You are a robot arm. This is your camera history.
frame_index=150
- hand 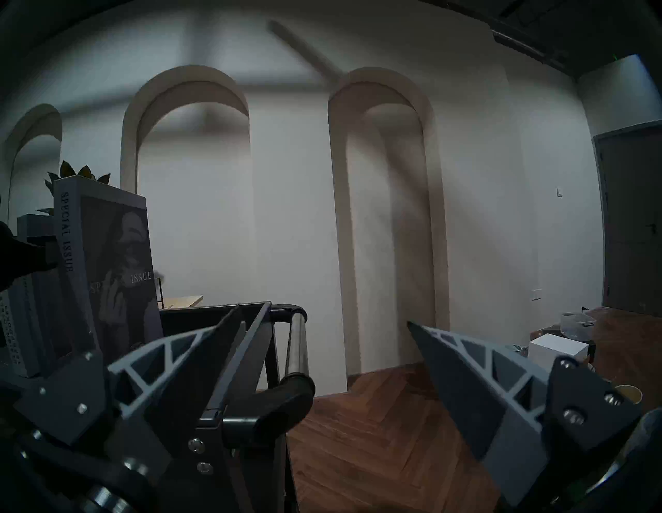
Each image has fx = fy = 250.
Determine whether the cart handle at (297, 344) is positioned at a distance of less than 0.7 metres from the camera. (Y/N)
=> Y
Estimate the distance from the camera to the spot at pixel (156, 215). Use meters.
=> 1.55 metres
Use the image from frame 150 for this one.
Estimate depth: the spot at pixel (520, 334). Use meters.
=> 1.89 metres
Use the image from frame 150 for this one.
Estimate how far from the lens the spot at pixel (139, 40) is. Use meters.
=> 1.29 metres
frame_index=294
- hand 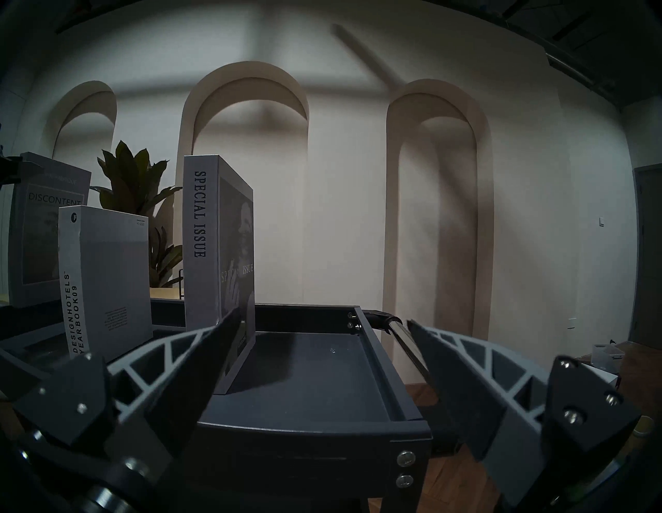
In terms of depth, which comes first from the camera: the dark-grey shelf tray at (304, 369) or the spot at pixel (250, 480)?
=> the spot at pixel (250, 480)
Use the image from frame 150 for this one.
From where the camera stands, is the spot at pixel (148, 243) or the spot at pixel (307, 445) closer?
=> the spot at pixel (148, 243)
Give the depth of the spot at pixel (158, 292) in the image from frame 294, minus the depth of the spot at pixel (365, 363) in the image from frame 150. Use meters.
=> -0.65 metres
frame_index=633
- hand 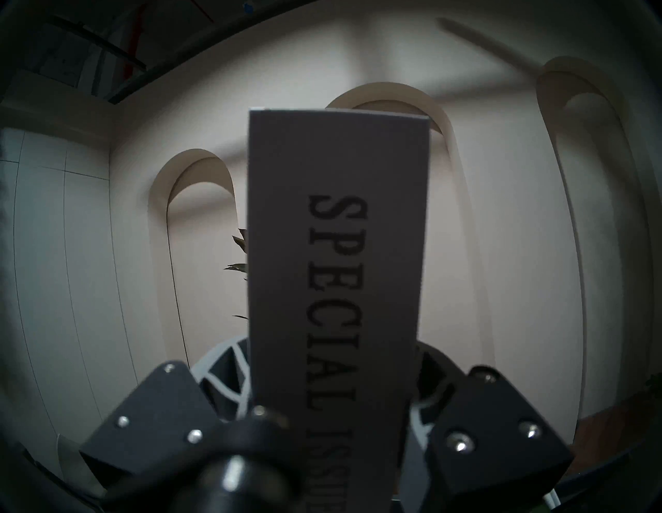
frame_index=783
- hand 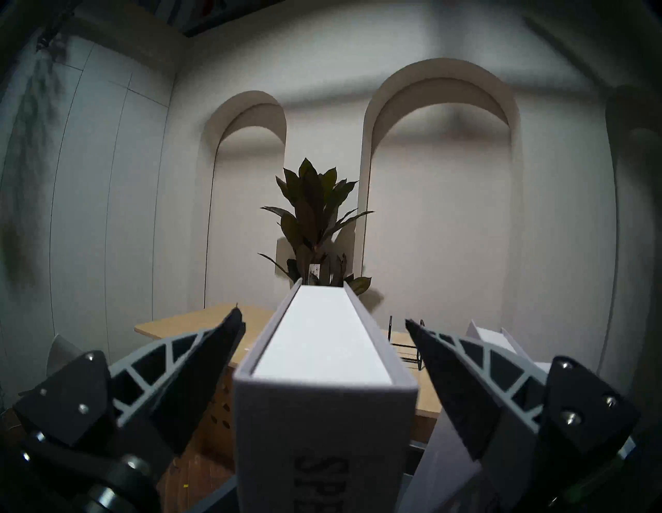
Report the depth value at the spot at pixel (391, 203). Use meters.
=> 1.47 metres
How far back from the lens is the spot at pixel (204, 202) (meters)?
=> 1.93 metres
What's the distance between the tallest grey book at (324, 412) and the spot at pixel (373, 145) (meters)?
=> 1.64 metres
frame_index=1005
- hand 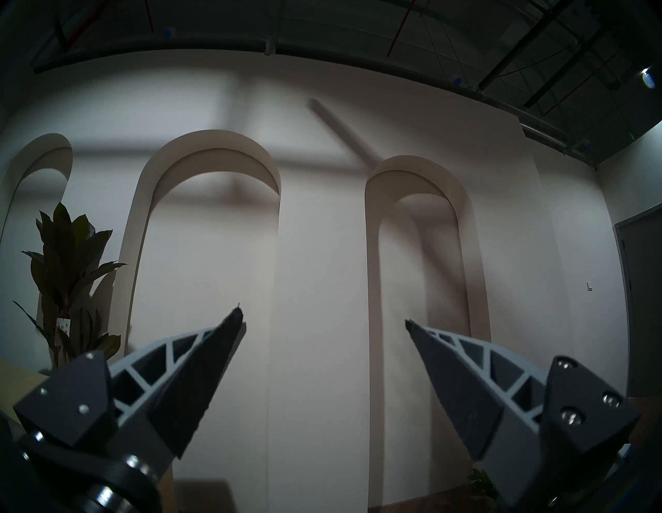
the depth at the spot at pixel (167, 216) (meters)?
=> 1.43 metres
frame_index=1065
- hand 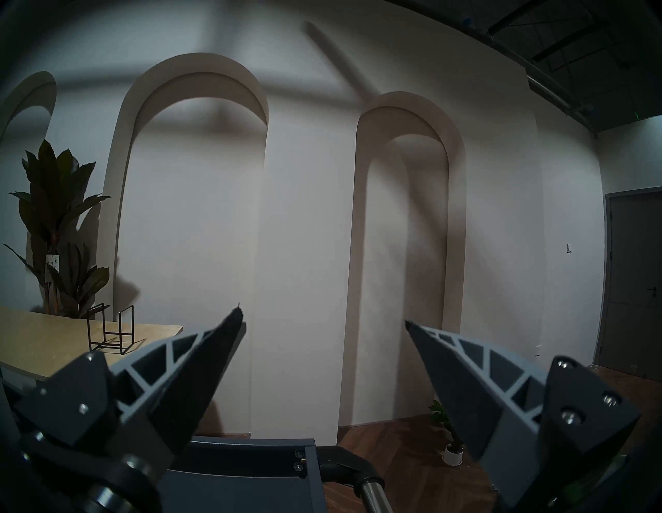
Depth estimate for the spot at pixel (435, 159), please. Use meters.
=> 1.75 metres
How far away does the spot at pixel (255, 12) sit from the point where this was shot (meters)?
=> 1.26 metres
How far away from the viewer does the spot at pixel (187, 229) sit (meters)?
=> 1.35 metres
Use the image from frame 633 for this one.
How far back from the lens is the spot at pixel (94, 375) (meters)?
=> 1.43 metres
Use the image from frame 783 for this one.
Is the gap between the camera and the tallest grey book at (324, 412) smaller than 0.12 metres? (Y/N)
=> Y
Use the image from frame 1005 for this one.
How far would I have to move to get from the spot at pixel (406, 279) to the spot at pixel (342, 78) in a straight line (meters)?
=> 1.53 metres
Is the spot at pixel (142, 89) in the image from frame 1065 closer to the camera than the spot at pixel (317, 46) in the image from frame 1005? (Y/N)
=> Y
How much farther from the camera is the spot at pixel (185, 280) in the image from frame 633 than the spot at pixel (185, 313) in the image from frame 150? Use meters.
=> 1.39 metres
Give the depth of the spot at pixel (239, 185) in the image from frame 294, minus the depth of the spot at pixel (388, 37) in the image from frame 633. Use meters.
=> -0.93 metres
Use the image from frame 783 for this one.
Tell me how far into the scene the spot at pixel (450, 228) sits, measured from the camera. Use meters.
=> 1.35 metres
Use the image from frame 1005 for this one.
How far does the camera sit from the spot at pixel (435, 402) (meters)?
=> 1.43 metres
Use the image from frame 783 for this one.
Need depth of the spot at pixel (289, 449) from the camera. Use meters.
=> 0.06 metres
